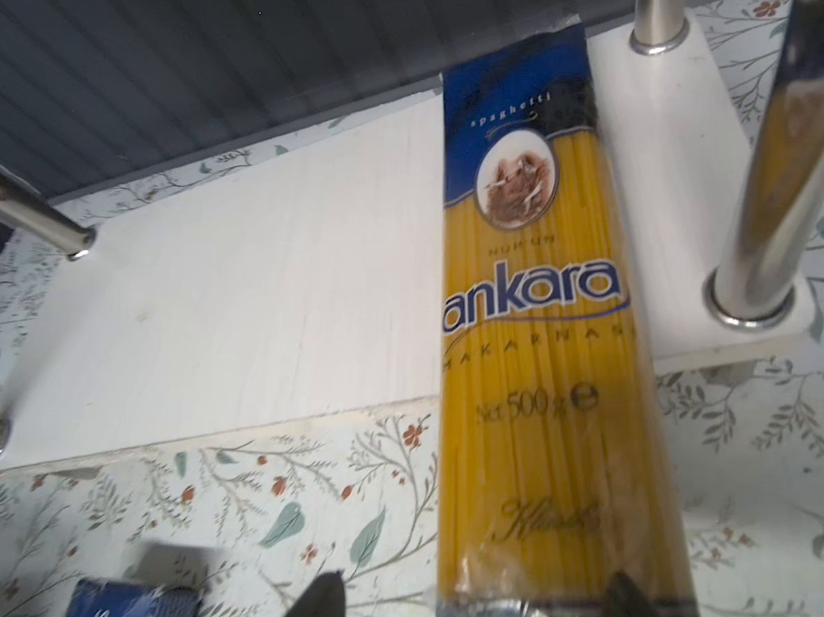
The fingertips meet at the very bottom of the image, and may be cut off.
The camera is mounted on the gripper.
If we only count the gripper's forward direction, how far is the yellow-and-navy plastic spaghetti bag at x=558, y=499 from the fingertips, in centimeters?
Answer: 4.7 centimeters
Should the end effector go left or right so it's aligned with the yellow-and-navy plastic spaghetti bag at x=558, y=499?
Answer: Right
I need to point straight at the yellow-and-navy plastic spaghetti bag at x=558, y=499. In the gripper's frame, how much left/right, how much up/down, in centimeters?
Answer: 2.9 centimeters to the right / 2.1 centimeters down
